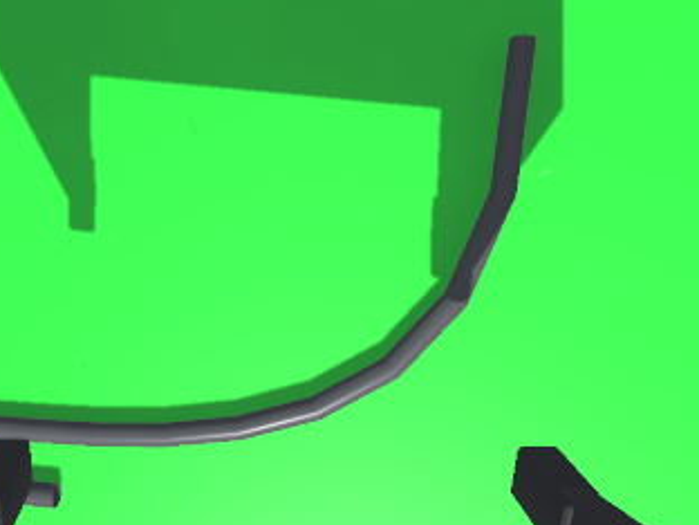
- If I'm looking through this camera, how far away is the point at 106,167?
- Approximately 15.9 centimetres.
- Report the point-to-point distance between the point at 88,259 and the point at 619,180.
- Around 13.9 centimetres, point to point.
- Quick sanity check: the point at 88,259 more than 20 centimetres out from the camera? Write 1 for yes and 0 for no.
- 0
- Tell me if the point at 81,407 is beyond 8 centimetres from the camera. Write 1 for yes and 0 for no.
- 1
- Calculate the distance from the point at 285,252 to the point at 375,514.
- I get 7.1 centimetres.
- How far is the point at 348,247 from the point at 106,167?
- Roughly 7.0 centimetres.
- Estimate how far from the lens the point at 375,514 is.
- That's 16.3 centimetres.
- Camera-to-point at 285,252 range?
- I'd say 16.3 centimetres.
